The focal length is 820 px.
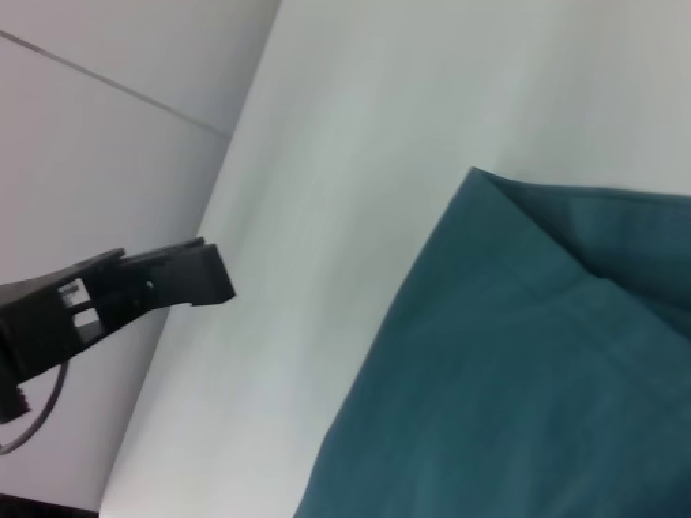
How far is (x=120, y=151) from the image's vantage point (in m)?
0.829

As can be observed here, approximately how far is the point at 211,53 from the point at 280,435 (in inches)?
19.06

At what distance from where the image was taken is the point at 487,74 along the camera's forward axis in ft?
1.423

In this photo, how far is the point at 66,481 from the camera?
81.9cm

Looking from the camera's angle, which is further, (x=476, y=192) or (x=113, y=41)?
(x=113, y=41)

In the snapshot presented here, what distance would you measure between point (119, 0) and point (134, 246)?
0.236 m

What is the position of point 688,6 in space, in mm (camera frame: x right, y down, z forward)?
(132, -97, 320)

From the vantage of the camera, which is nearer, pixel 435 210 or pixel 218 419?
pixel 435 210

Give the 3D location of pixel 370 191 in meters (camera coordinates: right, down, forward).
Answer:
(0.015, -0.041, 0.508)

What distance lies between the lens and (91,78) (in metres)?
0.811

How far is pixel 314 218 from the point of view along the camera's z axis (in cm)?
57.2

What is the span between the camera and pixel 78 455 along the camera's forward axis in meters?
0.822

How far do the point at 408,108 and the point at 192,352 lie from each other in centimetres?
31.5

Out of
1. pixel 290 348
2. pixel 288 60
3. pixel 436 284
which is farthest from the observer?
pixel 288 60

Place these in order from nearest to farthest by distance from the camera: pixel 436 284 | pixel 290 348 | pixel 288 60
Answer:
pixel 436 284, pixel 290 348, pixel 288 60

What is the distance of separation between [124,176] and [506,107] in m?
0.520

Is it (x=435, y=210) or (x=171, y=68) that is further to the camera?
(x=171, y=68)

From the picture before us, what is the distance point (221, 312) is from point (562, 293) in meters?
0.415

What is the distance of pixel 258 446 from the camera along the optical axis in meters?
0.529

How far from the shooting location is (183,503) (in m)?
0.613

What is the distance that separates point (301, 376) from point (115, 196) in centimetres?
40.5

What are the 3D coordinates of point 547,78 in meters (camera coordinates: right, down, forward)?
(0.094, -0.084, 0.385)

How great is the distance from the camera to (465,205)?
1.268 feet
